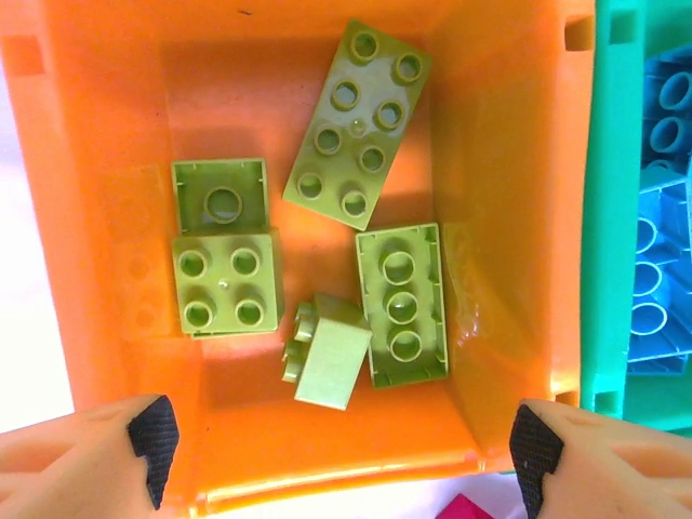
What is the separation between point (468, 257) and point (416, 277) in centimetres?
2.7

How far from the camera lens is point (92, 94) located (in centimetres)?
9.6

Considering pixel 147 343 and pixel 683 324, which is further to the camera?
pixel 683 324

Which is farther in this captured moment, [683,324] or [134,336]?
[683,324]

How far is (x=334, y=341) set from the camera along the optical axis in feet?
0.48

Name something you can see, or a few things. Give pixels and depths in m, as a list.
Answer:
- orange container (97, 119): 0.098 m

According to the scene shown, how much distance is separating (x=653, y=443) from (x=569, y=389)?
0.130ft

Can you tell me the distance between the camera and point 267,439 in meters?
0.16

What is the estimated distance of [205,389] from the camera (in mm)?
171

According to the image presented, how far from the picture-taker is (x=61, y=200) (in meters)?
0.09

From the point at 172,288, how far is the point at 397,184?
0.304 feet

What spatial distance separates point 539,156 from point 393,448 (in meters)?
0.11

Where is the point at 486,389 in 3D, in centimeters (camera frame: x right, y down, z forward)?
(4.9, 4.2, 14.1)

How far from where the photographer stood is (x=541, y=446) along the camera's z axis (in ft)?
0.27

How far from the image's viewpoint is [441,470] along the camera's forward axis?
14.8 centimetres

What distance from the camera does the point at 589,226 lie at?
102 mm

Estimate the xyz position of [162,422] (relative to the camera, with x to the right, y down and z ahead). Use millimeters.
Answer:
(-37, 33, 89)
